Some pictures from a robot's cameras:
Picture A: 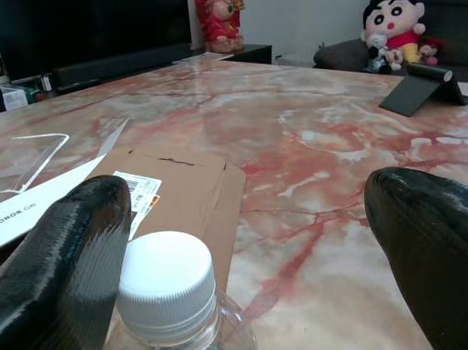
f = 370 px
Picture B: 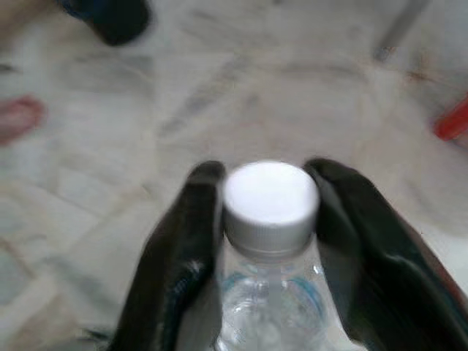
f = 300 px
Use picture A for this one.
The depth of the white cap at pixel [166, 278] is 9 cm.
